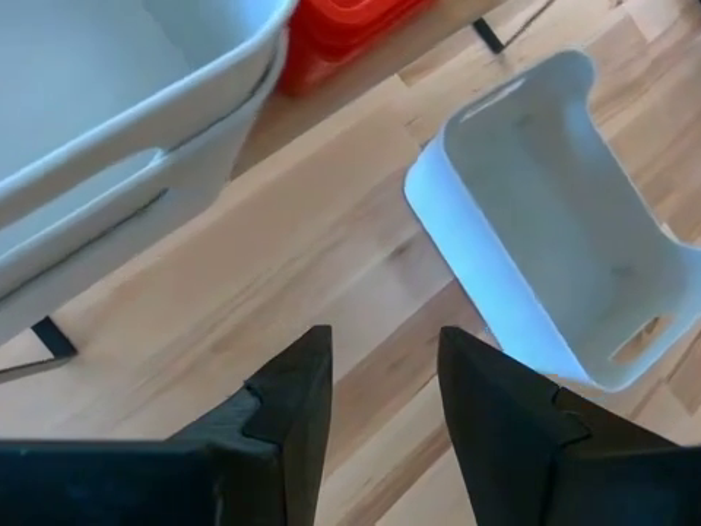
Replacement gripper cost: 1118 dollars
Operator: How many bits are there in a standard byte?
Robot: Eight bits
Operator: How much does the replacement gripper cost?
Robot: 1118 dollars
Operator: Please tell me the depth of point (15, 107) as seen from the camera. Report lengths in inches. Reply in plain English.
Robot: The camera is separated from point (15, 107) by 6.3 inches.
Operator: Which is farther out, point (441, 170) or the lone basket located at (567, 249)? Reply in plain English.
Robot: Of point (441, 170) and the lone basket located at (567, 249), the more remote from the camera is the lone basket located at (567, 249).
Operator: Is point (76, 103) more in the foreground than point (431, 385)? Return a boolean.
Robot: True
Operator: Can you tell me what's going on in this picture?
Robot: Two black gripper fingers reach over a wooden surface with white plastic bins and a bright red item at the top edge.
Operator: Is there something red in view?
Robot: Yes, there is.
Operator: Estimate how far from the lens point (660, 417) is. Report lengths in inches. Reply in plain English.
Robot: The distance between the lens and point (660, 417) is 15.0 inches.
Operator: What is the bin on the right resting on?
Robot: The bin is on a wooden surface.
